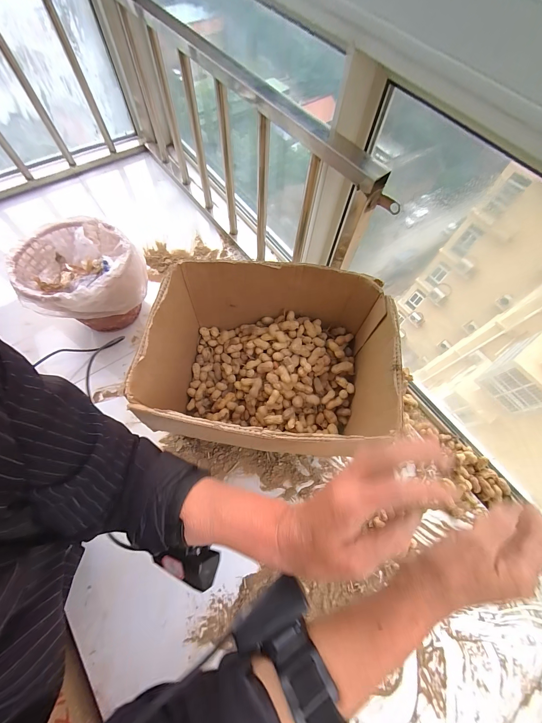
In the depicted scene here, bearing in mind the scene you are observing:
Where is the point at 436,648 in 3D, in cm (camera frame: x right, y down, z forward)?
(26.4, 45.7, 43.6)

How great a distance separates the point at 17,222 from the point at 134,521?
1.003 m

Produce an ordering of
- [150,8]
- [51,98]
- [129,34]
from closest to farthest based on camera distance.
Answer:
[150,8]
[129,34]
[51,98]

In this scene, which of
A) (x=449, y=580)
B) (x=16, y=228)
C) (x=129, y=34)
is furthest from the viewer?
(x=16, y=228)

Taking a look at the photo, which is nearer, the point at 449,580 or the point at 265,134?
the point at 449,580

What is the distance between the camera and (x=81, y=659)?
1.349ft

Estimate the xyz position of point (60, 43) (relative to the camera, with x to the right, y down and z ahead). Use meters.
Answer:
(-0.497, -0.751, 0.647)

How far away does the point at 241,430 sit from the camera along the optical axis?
0.307m

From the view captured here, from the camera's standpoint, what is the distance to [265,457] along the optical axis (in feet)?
1.778

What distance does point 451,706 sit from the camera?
410mm

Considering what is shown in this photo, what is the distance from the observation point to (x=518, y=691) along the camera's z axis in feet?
1.378

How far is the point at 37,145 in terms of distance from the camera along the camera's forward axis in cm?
75.8

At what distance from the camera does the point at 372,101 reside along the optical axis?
357 millimetres

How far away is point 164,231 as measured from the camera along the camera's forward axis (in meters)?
0.906

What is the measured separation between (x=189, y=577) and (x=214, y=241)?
2.534ft

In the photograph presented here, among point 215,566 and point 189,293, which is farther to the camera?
point 189,293

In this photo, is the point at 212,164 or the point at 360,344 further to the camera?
the point at 212,164

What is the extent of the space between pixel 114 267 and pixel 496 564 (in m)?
0.652

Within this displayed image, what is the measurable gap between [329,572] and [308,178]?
502 millimetres

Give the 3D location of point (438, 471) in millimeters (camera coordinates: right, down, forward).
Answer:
(333, 218, 545)

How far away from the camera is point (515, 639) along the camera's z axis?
444 millimetres

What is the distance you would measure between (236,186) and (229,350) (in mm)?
611

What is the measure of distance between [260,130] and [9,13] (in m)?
0.702
